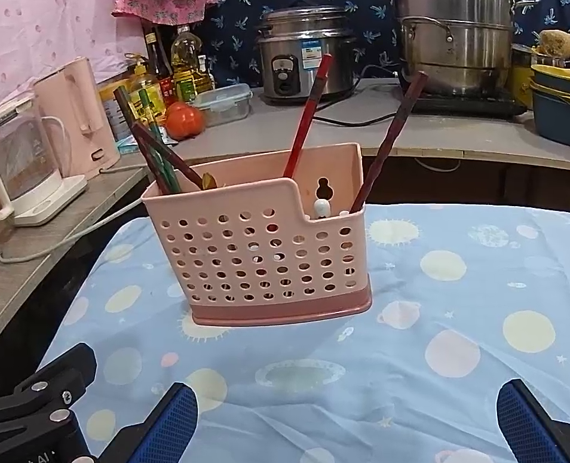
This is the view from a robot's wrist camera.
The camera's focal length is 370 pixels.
Q: Depth of the spot at pixel 319,151 from the viewer?
A: 321 mm
Q: The spot at pixel 483,380: less than 200 mm from camera? Return a boolean.
A: False
Q: How far is it from the spot at pixel 97,183 over to the spot at pixel 560,355?
A: 750 mm
Q: Taking 500 mm as the threshold, is the spot at pixel 451,324 beyond it from the camera? Return a boolean.
A: False
Q: If I'm looking through this camera, how far away is the spot at pixel 276,232?
A: 298 mm
Q: How do the spot at pixel 97,183 and the spot at pixel 560,355 compare, which is closer to the camera?
A: The spot at pixel 560,355
Q: What's the distance to the spot at pixel 154,399 from the camera position?
A: 296 mm
Q: How far is the spot at pixel 154,399 from the spot at pixel 483,380?
A: 285 mm
